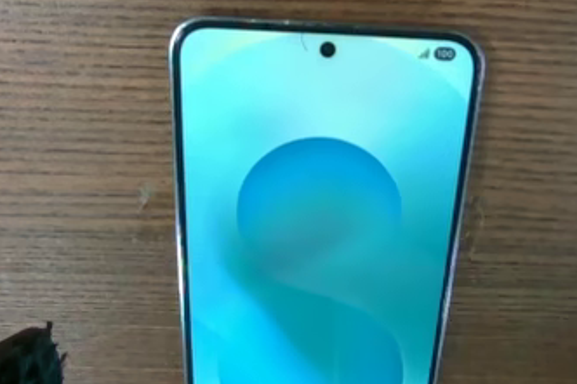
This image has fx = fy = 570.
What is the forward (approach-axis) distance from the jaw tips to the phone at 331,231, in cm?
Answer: Around 4.9 cm to go.
